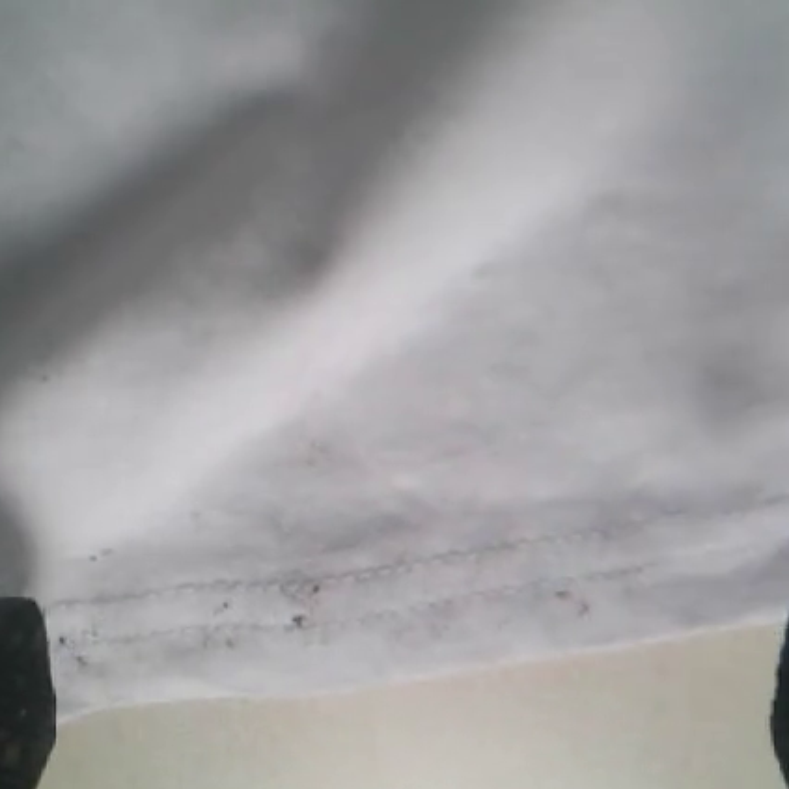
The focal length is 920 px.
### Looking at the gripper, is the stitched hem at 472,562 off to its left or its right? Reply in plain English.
To bring the tool in line with the stitched hem at 472,562, nudge it right.

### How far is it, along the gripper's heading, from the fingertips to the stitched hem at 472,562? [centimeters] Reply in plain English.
Ignoring sideways offset, the stitched hem at 472,562 is ahead of the fingertips along the gripper's pointing direction by 3.0 cm.

